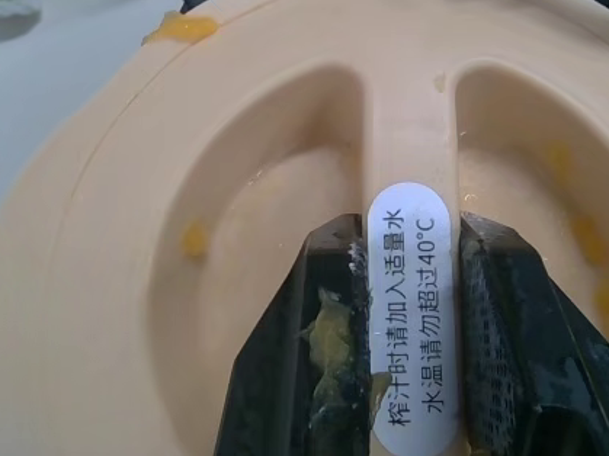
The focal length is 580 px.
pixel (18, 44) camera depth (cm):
33.8
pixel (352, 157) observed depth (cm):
12.1
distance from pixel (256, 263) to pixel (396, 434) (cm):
5.3
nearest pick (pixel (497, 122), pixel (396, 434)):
pixel (396, 434)
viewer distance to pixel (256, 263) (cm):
12.6
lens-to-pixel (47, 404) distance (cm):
10.1
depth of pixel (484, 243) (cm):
8.8
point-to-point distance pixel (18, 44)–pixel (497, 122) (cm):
31.2
